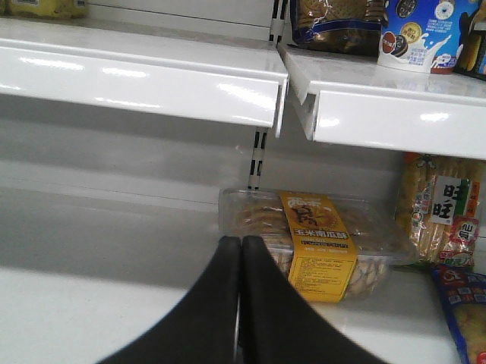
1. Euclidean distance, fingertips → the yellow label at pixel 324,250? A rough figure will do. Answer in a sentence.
The separation between the fingertips and the yellow label at pixel 324,250 measures 33 cm.
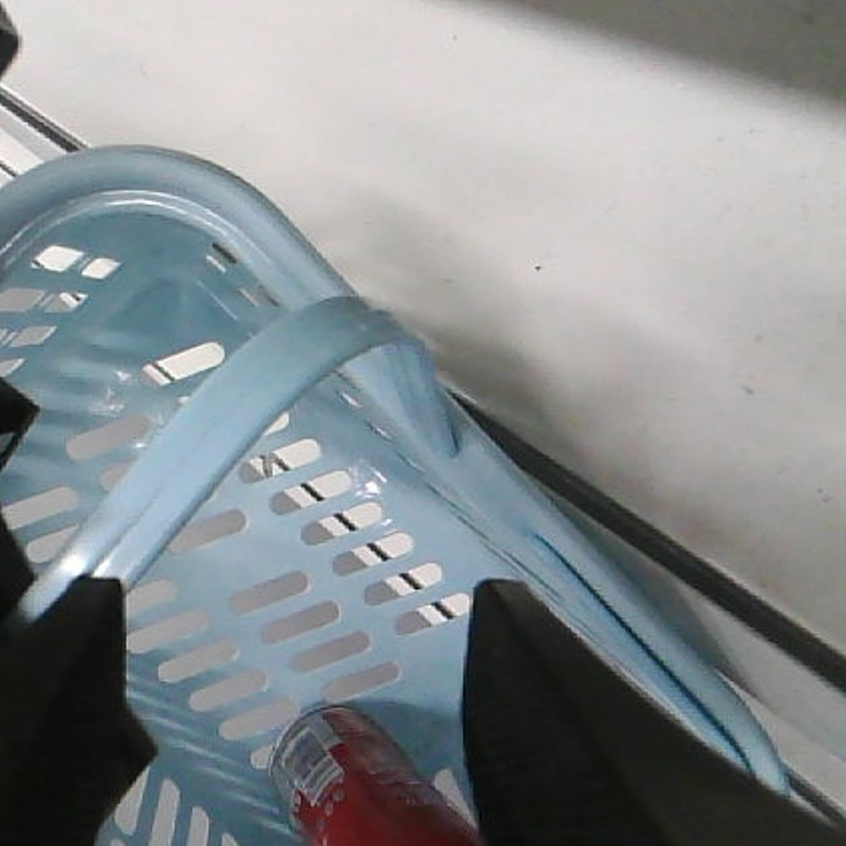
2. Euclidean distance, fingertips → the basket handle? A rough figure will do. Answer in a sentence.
The separation between the fingertips and the basket handle measures 4 cm.
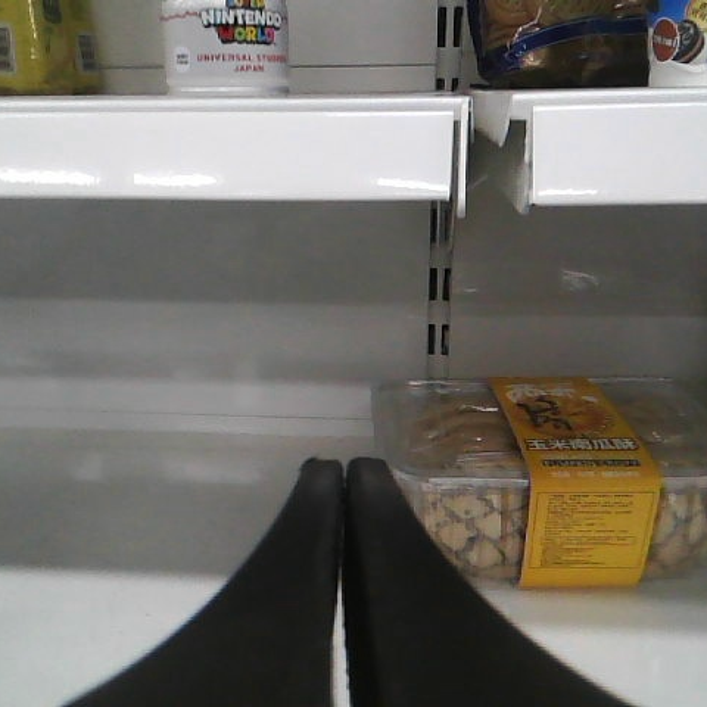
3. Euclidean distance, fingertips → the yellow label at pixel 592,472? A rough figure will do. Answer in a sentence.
The separation between the fingertips and the yellow label at pixel 592,472 measures 33 cm.
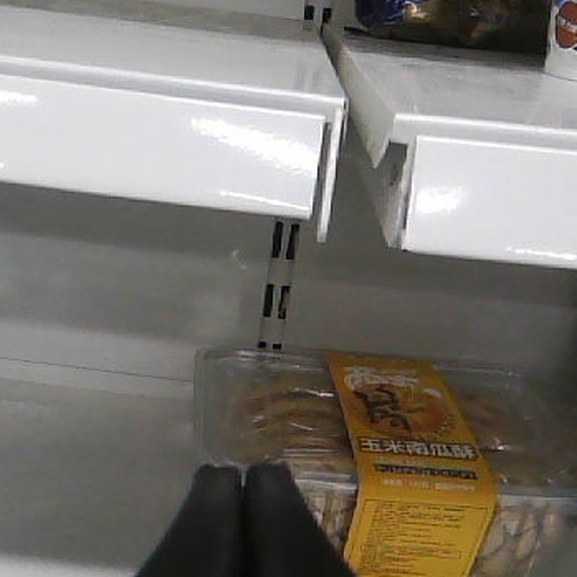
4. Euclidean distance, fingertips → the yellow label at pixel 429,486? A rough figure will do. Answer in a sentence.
The separation between the fingertips and the yellow label at pixel 429,486 measures 32 cm.
